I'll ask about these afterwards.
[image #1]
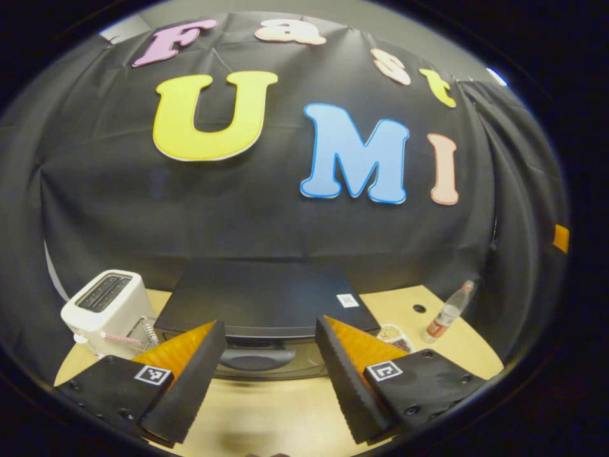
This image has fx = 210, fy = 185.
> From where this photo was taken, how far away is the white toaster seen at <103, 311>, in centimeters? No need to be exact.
Maybe 19 centimetres.
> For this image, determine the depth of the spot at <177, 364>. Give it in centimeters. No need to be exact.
I'd say 7 centimetres.
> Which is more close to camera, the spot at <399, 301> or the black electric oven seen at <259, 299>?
The black electric oven seen at <259, 299> is nearer the lens.
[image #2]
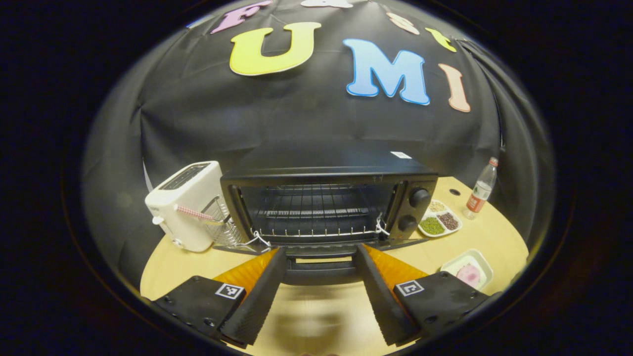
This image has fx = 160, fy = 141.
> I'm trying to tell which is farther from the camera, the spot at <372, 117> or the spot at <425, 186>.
The spot at <372, 117> is the more distant one.
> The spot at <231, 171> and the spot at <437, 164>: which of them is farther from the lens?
The spot at <437, 164> lies farther out.
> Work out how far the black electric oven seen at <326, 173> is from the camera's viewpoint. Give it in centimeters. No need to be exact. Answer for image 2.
20 centimetres or so.
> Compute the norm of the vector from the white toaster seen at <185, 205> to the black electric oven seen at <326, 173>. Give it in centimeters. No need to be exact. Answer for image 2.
Around 28 centimetres.
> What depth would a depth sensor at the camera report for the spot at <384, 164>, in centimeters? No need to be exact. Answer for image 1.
Somewhere near 58 centimetres.
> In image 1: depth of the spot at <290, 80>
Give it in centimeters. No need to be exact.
Roughly 43 centimetres.
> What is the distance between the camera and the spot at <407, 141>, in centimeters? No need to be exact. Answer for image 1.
Approximately 58 centimetres.
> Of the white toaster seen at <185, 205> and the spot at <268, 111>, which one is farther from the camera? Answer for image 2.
The spot at <268, 111> is farther.
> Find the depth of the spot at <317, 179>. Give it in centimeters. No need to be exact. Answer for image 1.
Depth: 54 centimetres.
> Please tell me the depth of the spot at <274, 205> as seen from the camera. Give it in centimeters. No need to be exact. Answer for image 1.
The spot at <274, 205> sits about 53 centimetres away.
